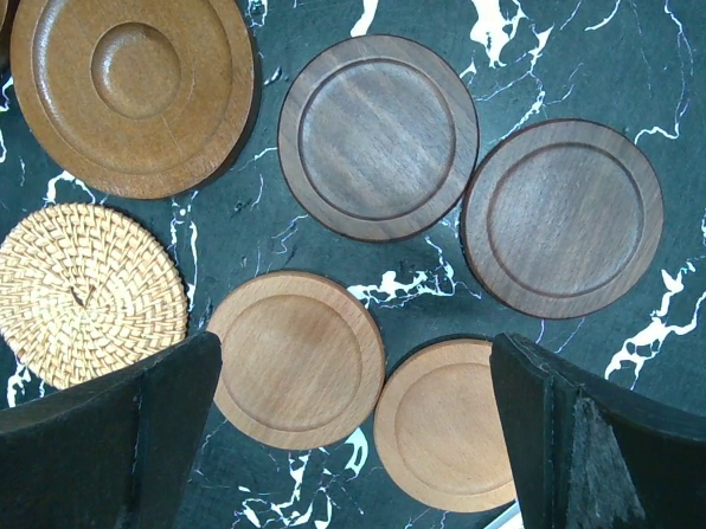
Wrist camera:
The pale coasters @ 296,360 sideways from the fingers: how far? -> 3.2 cm to the left
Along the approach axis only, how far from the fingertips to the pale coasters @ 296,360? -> 3.5 cm
